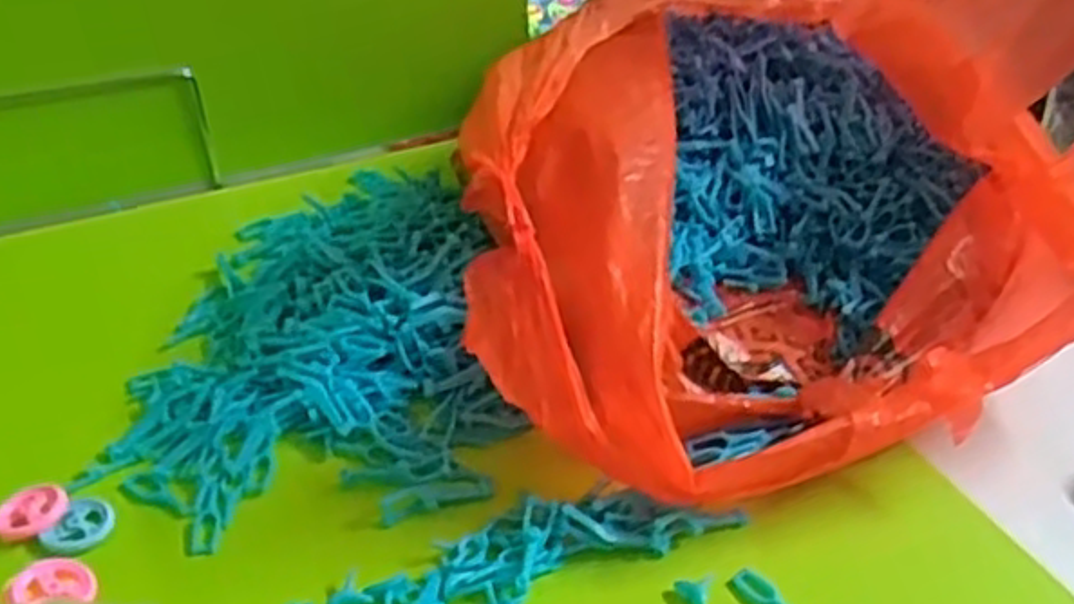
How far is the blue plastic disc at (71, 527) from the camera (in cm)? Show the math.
Endpoints: (106, 500), (55, 556)
Actual span ≈ 3.2 cm
Span in the image = sqrt((106 - 55)^2 + (556 - 500)^2) = 76 px
Focal length ≈ 1070 px
Depth = focal length * actual span / span in the image = 1070 * 3.2 / 76 = 45.1 cm
